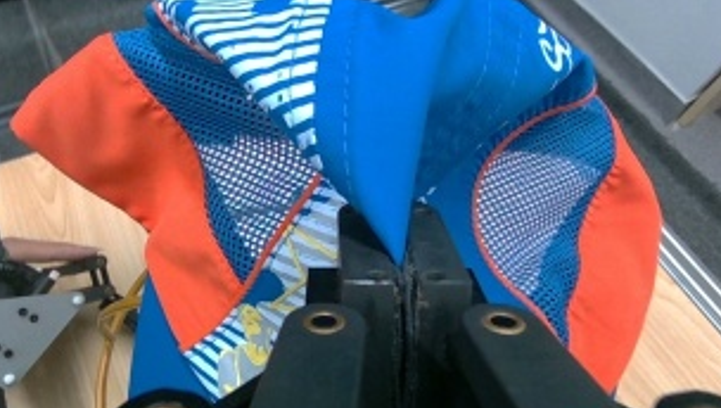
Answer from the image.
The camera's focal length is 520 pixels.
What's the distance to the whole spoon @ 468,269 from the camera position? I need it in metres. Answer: no whole spoon in view
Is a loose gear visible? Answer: no
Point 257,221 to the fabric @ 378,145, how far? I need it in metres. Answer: 0.05
